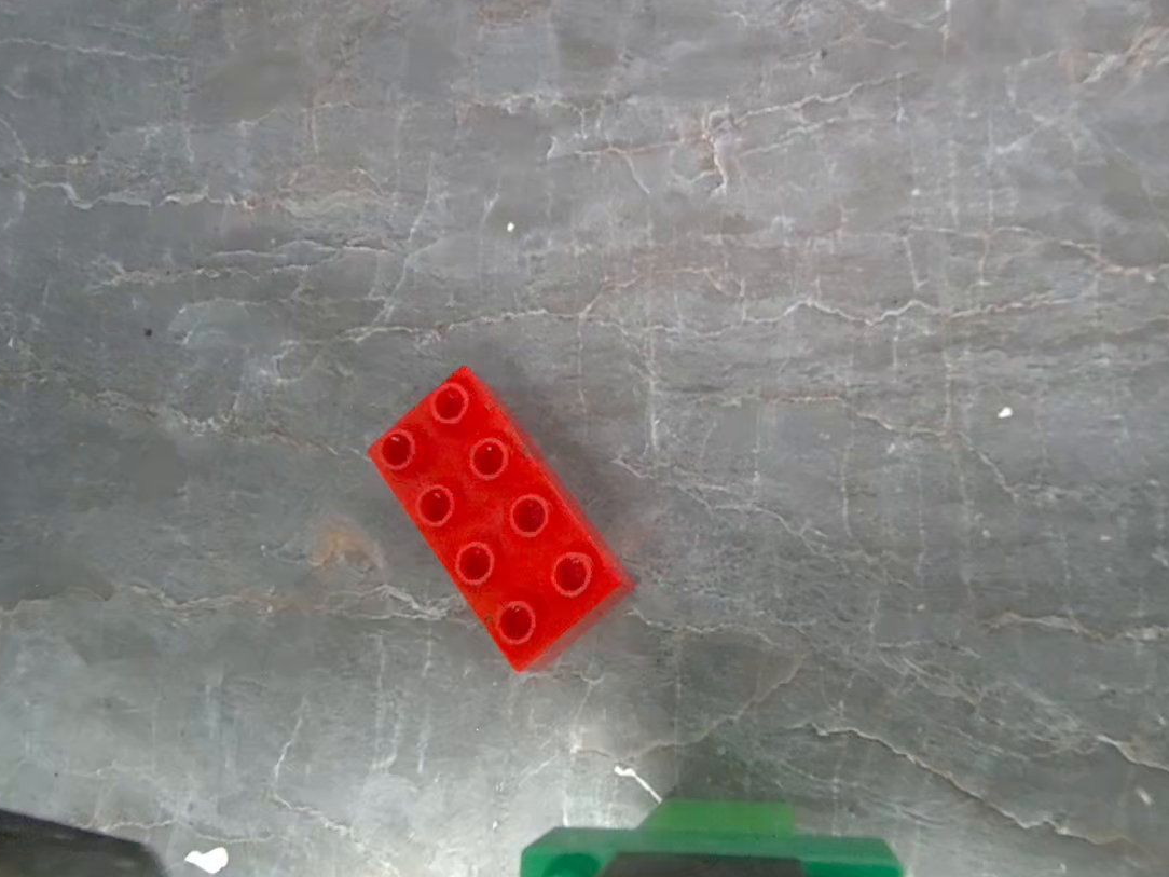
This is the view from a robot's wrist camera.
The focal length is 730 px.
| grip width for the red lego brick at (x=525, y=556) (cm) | 3.3 |
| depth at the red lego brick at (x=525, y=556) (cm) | 16.9 |
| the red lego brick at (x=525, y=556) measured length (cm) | 6.5 |
